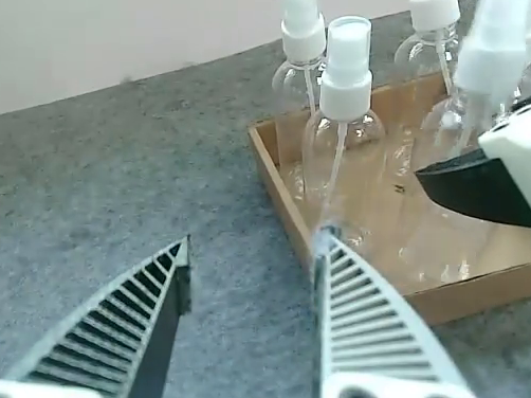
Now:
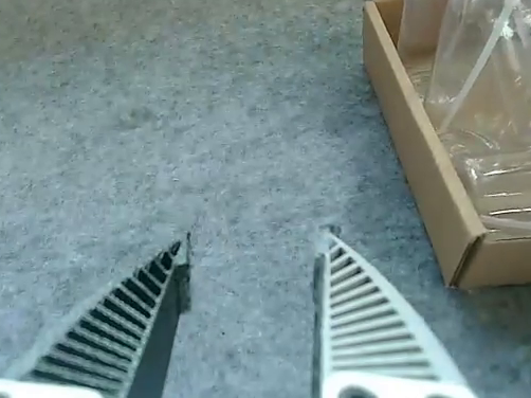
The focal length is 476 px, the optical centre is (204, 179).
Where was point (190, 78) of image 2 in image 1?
[121, 197]
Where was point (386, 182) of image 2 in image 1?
[285, 269]
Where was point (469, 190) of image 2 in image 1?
hidden
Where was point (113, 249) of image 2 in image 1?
hidden
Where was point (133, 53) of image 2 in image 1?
[70, 179]
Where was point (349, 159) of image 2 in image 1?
[255, 253]
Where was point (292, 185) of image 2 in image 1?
[211, 281]
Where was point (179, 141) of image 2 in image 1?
[115, 254]
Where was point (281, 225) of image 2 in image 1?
[206, 317]
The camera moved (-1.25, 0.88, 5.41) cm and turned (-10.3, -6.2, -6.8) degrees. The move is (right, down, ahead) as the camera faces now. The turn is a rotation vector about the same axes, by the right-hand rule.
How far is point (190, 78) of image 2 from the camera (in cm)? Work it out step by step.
Same point in image 1: (121, 197)
Lens distortion: small
Without the rotation = (121, 197) rotated by (10.3, 6.2, 6.8) degrees = (176, 104)
Shift in y = 104 − 78 = 26 px
Pixels from centre = 104 − 179 = -75 px
Depth = (focal length × move down − pixels from centre × move ahead) / shift = (476 × 0.88 − (-75) × 5.41) / 26 = (418.88 − (-405.75)) / 26 = 824.63 / 26 = 31.7 cm
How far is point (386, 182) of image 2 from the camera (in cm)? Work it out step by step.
Same point in image 1: (285, 269)
Lens distortion: small
Without the rotation = (285, 269) rotated by (10.3, 6.2, 6.8) degrees = (331, 196)
Shift in x = 331 − 386 = -55 px
Pixels from centre = 331 − 204 = 127 px
Depth = (focal length × move right − pixels from centre × move ahead) / shift = (476 × (-1.25) − 127 × 5.41) / (-55) = (-595 − 687.07) / (-55) = -1282.07 / (-55) = 23.3 cm
